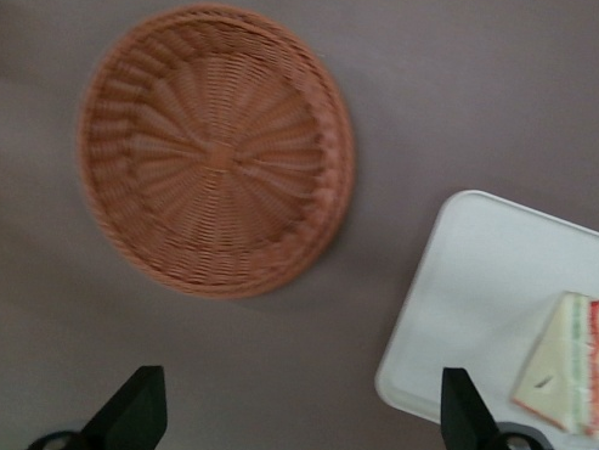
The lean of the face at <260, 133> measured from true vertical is 88 degrees.
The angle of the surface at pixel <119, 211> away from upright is 32 degrees.
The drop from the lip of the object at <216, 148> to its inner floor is 46 millimeters.
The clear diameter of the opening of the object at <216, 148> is 274 millimeters.
